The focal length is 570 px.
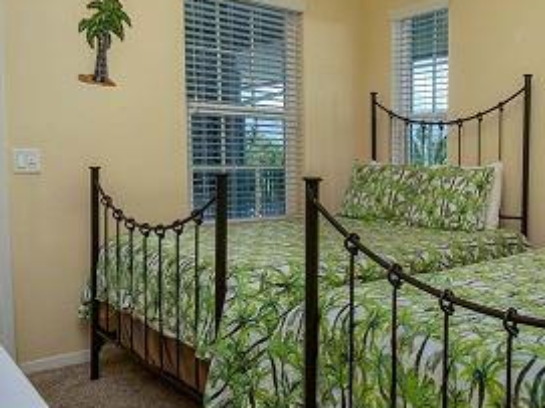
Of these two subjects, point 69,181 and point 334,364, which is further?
point 69,181

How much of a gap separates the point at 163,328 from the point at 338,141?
212cm

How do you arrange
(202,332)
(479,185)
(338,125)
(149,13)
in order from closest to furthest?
(202,332) → (479,185) → (149,13) → (338,125)

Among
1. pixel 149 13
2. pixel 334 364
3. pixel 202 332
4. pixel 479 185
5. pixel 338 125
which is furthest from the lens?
pixel 338 125

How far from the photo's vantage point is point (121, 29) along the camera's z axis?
133 inches

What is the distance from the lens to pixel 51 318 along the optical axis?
11.0 feet

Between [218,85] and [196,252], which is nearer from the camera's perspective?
[196,252]

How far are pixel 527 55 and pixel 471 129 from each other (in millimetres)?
572

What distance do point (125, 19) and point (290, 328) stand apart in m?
2.22

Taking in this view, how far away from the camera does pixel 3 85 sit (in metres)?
3.14

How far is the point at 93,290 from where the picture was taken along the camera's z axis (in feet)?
10.8

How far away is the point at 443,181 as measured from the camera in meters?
3.09

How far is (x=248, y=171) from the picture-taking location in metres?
3.97

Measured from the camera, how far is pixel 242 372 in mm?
1875

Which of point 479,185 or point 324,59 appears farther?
point 324,59

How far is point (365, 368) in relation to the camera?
1454 millimetres

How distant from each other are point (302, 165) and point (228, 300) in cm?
223

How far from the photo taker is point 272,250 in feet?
8.17

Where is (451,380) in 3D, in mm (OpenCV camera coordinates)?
(386, 385, 1171)

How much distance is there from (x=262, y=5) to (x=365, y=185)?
53.9 inches

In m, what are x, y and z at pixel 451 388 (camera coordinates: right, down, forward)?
(0.39, 0.40, 1.17)

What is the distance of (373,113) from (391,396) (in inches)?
118

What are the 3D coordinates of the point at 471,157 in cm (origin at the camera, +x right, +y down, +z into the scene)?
(125, -29, 340)
